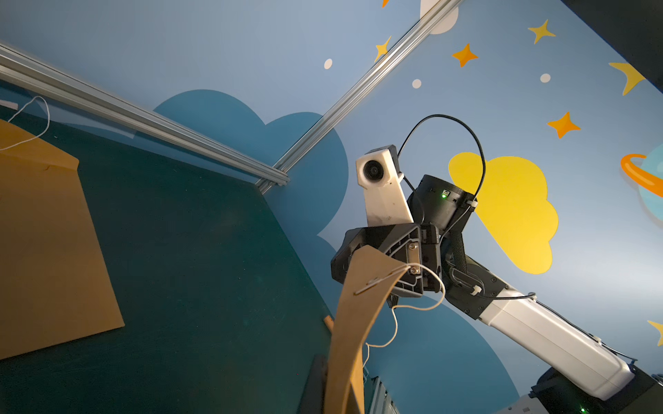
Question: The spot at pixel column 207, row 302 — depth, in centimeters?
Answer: Close to 38.3 cm.

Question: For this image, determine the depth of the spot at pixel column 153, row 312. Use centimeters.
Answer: Maybe 31.0 cm.

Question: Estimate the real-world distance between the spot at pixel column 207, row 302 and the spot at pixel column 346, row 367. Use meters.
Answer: The distance is about 0.370 m.

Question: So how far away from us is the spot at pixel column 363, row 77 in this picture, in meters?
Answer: Roughly 0.687 m.

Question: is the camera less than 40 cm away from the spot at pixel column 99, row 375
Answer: yes

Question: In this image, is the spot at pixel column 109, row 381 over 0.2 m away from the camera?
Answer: yes

